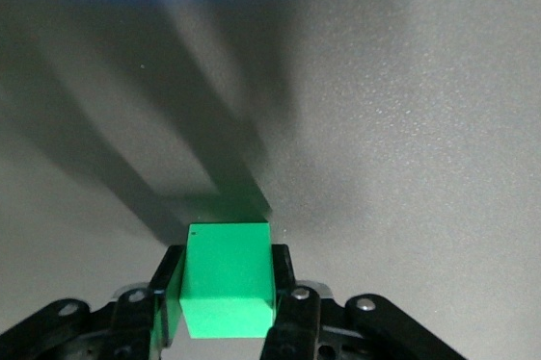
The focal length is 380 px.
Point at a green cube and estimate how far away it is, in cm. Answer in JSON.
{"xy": [227, 298], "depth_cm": 13.5}
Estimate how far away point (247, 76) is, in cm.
11.4
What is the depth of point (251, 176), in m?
0.142
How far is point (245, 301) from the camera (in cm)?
13.5
